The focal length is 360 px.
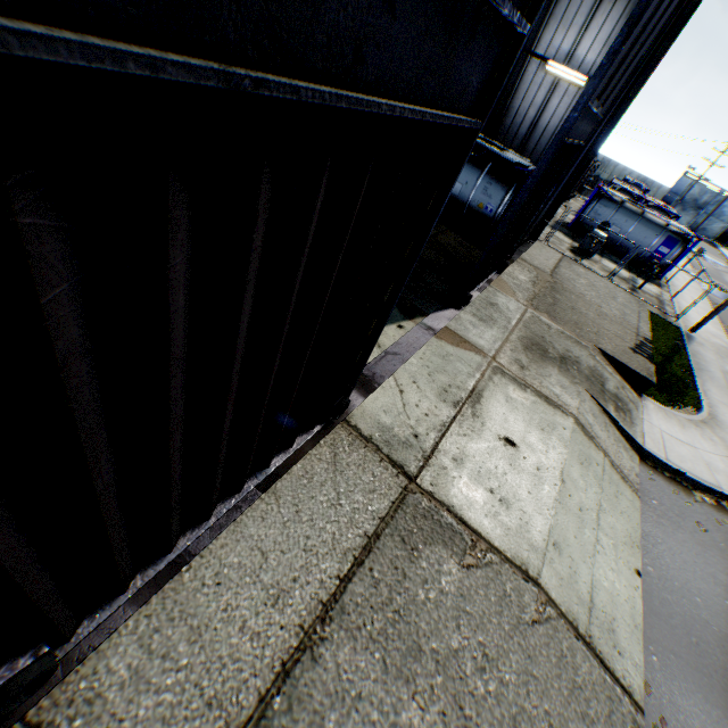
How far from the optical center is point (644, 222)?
23500 millimetres

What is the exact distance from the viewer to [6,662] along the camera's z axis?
2.69m

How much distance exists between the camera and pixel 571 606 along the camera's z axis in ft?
17.6

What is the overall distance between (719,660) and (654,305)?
1835cm

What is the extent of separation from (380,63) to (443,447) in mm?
5598

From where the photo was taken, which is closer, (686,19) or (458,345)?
(458,345)

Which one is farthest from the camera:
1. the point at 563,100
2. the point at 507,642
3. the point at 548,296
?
the point at 563,100

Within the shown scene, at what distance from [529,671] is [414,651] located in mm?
1539

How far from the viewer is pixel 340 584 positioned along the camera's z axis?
4328 millimetres

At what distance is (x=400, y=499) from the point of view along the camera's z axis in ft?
17.7

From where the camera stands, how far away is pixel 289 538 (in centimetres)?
449

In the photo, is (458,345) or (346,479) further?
(458,345)

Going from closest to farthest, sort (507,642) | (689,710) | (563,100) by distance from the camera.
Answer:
1. (507,642)
2. (689,710)
3. (563,100)

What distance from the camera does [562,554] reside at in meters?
5.83

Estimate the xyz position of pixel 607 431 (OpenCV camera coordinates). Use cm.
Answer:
(616, 171, 919)

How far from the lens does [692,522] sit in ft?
27.6

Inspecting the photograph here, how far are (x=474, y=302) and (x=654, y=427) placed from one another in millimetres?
6242

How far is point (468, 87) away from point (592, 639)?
708cm

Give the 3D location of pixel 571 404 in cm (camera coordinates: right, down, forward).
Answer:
(505, 98, 885)

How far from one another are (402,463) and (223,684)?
3427 millimetres

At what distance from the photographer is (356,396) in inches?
256

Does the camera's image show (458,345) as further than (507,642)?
Yes

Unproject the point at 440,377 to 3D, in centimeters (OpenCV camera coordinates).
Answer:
(165, 28, 782)
